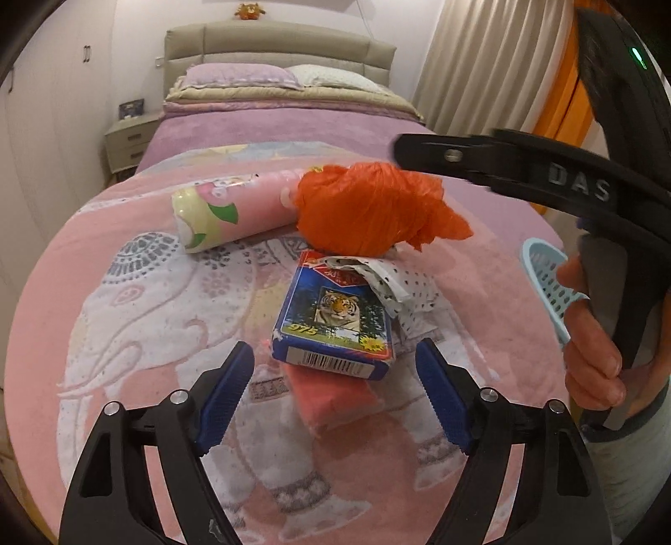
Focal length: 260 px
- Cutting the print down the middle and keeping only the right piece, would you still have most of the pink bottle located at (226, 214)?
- no
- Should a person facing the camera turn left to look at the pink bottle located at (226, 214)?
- no
